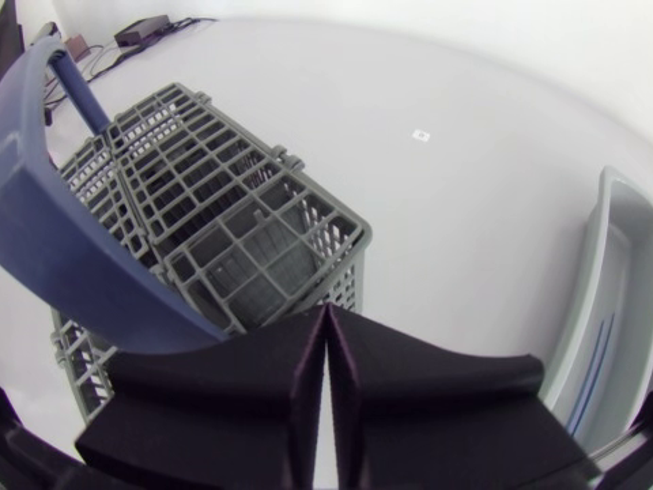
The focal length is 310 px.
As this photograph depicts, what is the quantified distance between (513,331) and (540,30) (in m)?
0.45

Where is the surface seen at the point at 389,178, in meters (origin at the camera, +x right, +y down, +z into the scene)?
(0.060, -0.062, 0.285)

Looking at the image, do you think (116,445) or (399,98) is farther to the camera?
(399,98)

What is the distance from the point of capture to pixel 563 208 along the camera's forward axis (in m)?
0.24

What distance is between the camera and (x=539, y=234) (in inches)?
9.26

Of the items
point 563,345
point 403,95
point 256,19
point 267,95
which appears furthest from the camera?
point 256,19

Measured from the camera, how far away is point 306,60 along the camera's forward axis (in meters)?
0.43

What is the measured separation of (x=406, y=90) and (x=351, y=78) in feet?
0.27

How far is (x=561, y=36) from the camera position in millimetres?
288

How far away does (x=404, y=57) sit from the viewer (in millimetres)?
410

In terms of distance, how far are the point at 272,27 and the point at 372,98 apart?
381 mm

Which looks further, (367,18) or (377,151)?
(367,18)

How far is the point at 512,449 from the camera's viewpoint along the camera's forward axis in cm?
3.0

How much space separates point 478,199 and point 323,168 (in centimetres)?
15.4

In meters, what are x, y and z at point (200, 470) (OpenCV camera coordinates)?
(-0.016, 0.028, 0.029)

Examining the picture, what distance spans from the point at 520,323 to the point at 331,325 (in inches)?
7.46

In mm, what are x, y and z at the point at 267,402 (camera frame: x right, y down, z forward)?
(-8, 22, 38)

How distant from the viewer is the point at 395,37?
0.46 m

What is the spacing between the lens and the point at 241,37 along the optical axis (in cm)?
53.7

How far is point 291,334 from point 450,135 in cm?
31.0

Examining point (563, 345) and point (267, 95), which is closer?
point (563, 345)

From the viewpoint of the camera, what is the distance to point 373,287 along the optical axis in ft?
0.76

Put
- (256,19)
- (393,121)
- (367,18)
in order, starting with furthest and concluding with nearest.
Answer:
(256,19), (367,18), (393,121)
